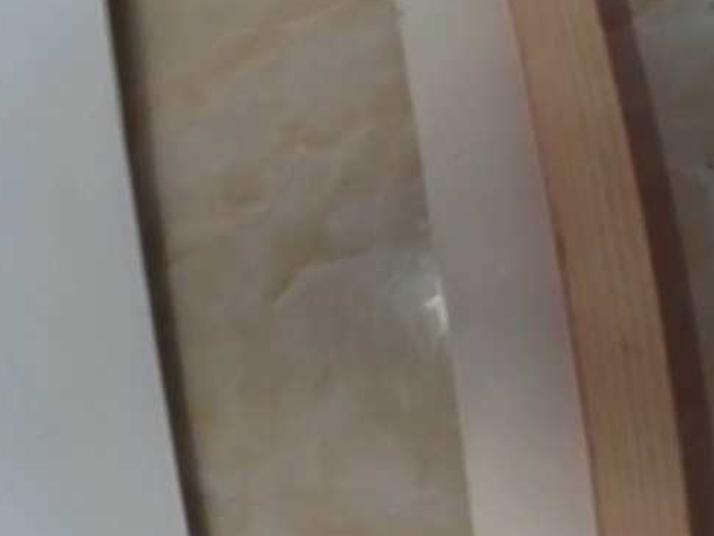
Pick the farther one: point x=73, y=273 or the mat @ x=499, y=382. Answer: point x=73, y=273
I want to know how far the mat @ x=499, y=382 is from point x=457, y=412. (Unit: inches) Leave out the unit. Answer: 0.4
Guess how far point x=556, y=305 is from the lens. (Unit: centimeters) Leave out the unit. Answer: 13.7
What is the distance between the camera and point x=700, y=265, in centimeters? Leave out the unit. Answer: 13.5
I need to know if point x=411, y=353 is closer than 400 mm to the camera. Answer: yep
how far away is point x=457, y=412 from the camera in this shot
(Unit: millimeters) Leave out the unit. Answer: 149
